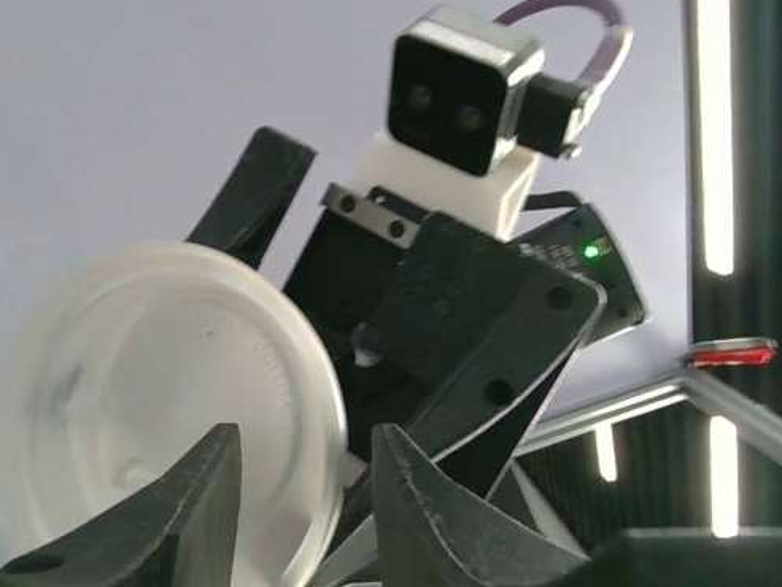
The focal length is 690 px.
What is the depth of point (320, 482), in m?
0.150
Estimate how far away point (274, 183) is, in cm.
22.5
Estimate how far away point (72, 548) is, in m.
0.079
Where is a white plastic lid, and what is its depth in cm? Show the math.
Position in the image: (167, 347)
Opposite edges: (13, 356), (339, 507)
Size in the image = √((339 - 13)² + (507 - 356)²) = 359 px
Actual size ≈ 8.6 cm
Distance = focal length · actual size / size in the image = 690 · 8.6 / 359 = 16.5 cm
